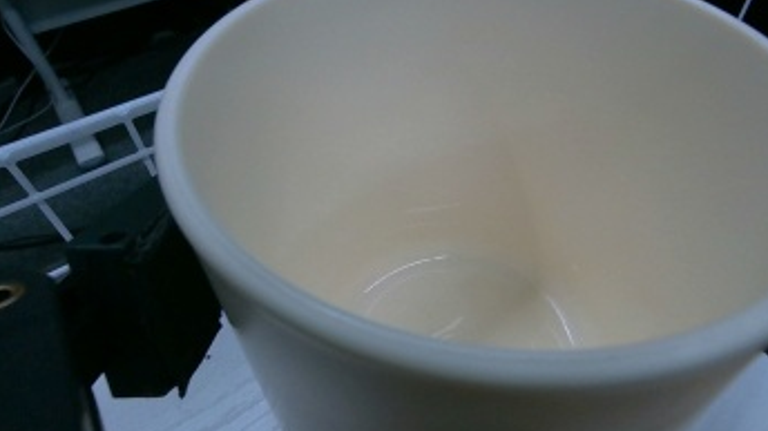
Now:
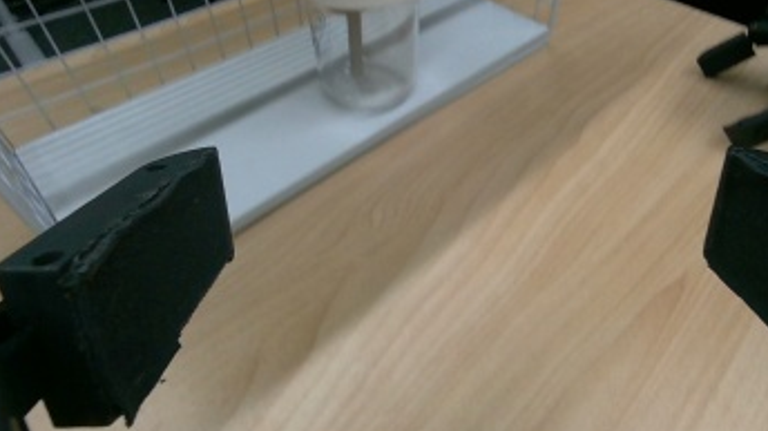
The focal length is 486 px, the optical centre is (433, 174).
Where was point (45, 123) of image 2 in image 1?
out of view
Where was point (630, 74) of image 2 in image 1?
out of view
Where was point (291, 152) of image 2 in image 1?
out of view
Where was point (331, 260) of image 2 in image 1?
out of view
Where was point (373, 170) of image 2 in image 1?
out of view
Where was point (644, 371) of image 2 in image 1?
out of view
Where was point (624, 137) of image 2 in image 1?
out of view
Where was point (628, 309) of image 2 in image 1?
out of view
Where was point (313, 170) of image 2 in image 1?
out of view
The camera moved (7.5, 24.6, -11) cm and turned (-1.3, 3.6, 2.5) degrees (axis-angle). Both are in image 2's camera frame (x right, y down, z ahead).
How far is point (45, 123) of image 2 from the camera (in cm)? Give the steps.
In image 1: out of view, so can't triangulate
Depth by eye ~ 33.8 cm
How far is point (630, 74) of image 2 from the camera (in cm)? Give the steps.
In image 1: out of view, so can't triangulate
Depth by eye ~ 41.9 cm
